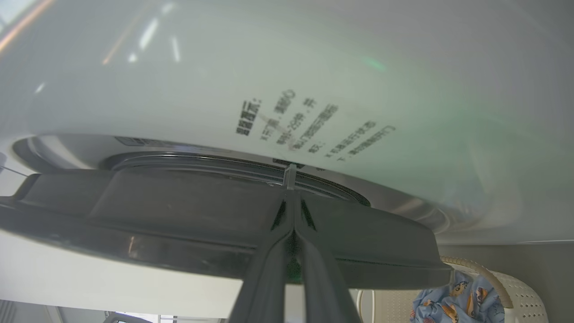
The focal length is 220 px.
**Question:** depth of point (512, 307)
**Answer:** 243 mm

